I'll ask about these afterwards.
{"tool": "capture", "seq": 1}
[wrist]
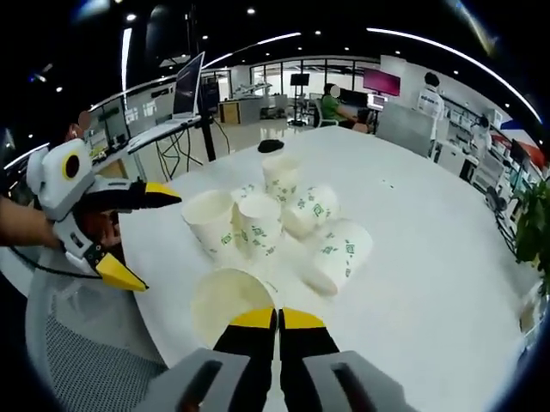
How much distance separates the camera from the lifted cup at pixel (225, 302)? 13.6 centimeters.
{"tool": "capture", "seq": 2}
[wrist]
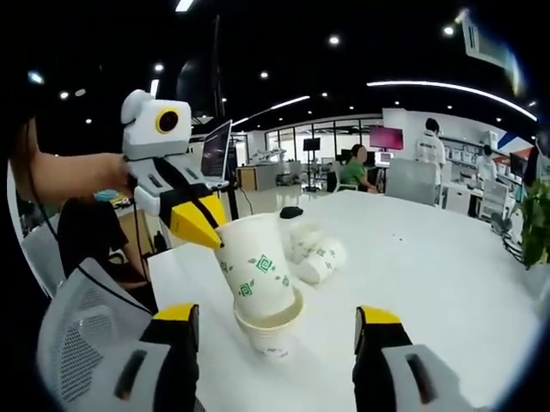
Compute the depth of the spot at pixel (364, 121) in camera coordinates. 444.6 centimeters.
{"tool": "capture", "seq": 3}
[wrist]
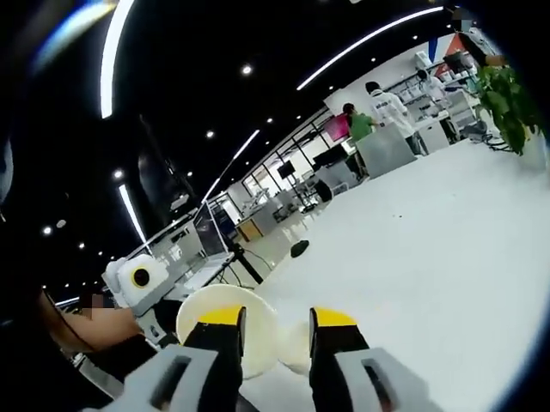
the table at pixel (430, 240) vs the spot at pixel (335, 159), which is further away The spot at pixel (335, 159).
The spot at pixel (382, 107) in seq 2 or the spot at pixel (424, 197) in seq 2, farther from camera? The spot at pixel (382, 107) in seq 2.
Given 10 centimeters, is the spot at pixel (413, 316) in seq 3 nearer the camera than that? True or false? False.
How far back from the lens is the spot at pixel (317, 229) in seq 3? 87.6 centimeters.
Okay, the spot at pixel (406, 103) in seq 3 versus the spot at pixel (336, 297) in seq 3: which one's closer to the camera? The spot at pixel (336, 297) in seq 3.
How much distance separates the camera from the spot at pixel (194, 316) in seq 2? 8.8 centimeters.
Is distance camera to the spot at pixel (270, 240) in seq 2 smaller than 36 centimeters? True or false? True.
